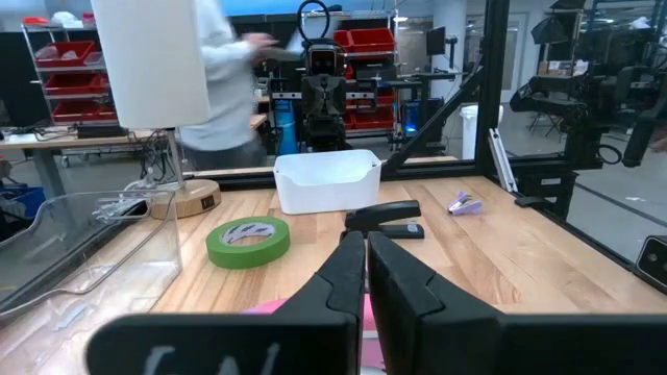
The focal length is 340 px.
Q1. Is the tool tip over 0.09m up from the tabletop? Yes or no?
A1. Yes

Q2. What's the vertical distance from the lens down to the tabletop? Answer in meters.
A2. 0.252

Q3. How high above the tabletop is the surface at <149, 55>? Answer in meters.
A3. 0.280

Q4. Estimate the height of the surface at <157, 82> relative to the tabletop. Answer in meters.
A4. 0.239

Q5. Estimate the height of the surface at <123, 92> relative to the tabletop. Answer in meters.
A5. 0.226

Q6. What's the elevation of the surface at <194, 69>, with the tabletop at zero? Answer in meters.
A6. 0.257

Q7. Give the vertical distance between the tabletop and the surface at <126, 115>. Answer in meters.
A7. 0.188

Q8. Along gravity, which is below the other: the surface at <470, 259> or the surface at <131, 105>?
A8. surface at <470, 259>

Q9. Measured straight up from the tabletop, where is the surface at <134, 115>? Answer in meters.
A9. 0.188

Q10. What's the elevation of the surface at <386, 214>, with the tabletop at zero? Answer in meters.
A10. 0.031

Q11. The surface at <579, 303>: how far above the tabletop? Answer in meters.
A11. 0.000

